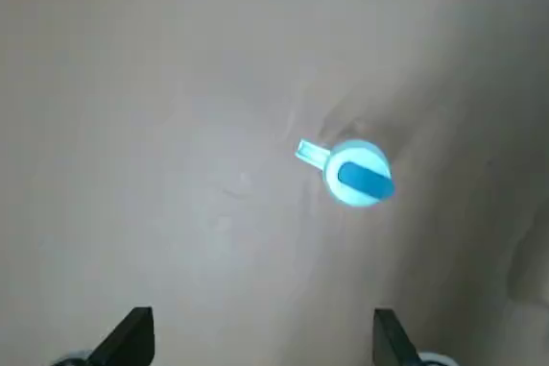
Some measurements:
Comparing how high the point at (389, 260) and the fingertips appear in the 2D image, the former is higher.
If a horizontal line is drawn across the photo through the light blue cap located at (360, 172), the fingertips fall below it.
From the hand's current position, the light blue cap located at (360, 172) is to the right.
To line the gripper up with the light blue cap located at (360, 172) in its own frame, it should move 0.07 m right and 0.05 m up.
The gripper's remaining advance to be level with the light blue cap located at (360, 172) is 0.20 m.
